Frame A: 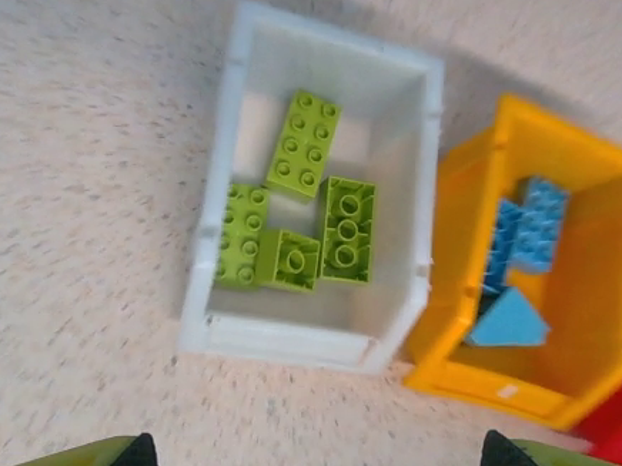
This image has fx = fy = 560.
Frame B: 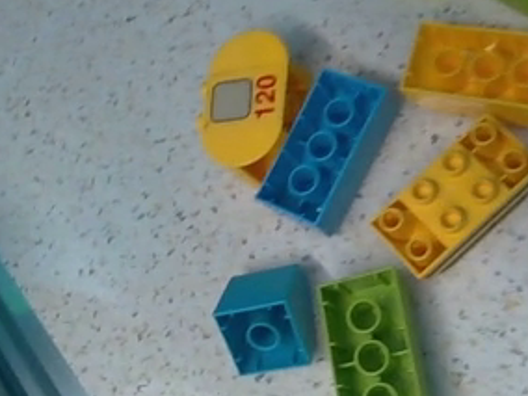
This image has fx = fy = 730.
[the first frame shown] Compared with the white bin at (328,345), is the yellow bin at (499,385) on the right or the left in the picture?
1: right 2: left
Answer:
1
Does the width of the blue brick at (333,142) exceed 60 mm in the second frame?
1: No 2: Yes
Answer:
1
